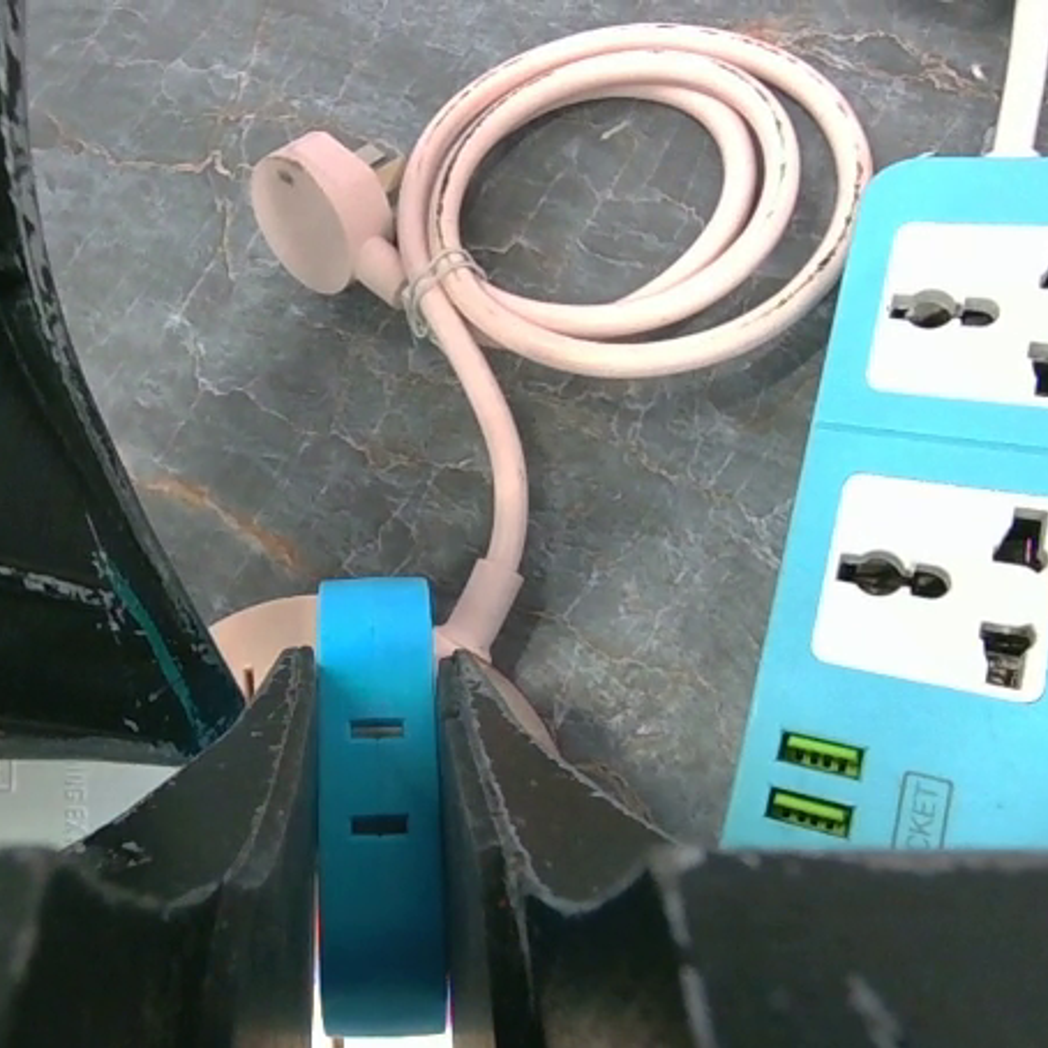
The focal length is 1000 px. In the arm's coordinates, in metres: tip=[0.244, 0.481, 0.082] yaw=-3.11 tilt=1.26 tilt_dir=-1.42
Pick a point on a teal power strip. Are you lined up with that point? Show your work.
Teal power strip: pixel (956, 508)
Where the gripper would land if it went straight down: (383, 669)
Gap right in the picture ≈ 0.087 m
Gap up in the picture ≈ 0.028 m
Picture right, in the arm's axes = (cos(yaw), sin(yaw)) = (cos(-3.11), sin(-3.11)) = (-1.000, -0.032)
Picture up, in the arm's axes = (-sin(yaw), cos(yaw)) = (0.032, -1.000)
Move = gap right × picture right + gap up × picture up = 0.087 × (-1.000, -0.032) + 0.028 × (0.032, -1.000) = (-0.086, -0.031) m
Target = tip + move = (0.244, 0.481) + (-0.086, -0.031) = (0.158, 0.450) m
Length of the move = √((-0.086)² + (-0.031)²) = 0.091 m
Lined up (within 0.02 m)? 0.091 ≥ 0.02, so no
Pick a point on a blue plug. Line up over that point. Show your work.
Blue plug: pixel (375, 811)
Where the gripper would land if it went straight down: (383, 669)
Gap right in the picture ≈ 0.006 m
Gap up in the picture ≈ -0.022 m
Picture right, in the arm's axes = (cos(yaw), sin(yaw)) = (cos(-3.11), sin(-3.11)) = (-1.000, -0.032)
Picture up, in the arm's axes = (-sin(yaw), cos(yaw)) = (0.032, -1.000)
Move = gap right × picture right + gap up × picture up = 0.006 × (-1.000, -0.032) + (-0.022) × (0.032, -1.000) = (-0.007, 0.022) m
Target = tip + move = (0.244, 0.481) + (-0.007, 0.022) = (0.237, 0.503) m
Length of the move = √((-0.007)² + 0.022²) = 0.023 m
Already lined up (within 0.02 m)? 0.023 ≥ 0.02, so no
